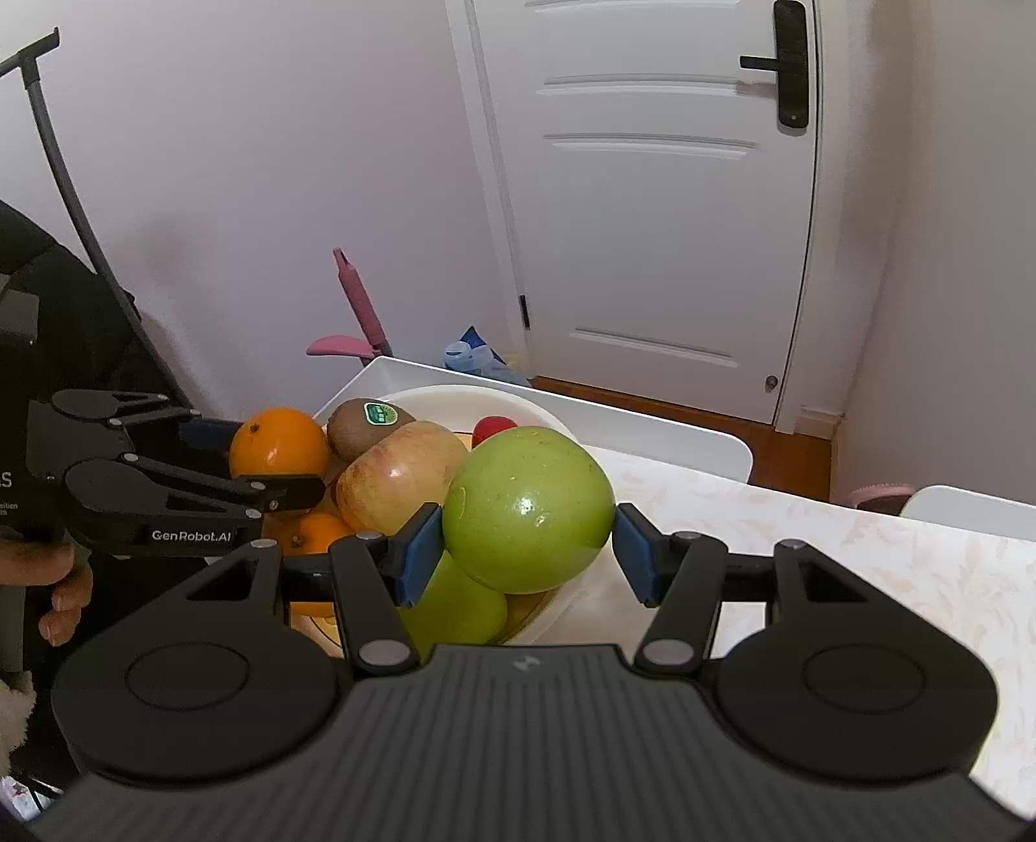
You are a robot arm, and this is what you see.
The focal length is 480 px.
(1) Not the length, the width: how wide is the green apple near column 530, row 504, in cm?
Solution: 4.4 centimeters
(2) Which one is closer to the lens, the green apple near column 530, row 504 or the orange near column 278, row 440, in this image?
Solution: the green apple
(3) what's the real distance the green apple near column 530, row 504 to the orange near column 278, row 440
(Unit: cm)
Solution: 16.6 centimeters
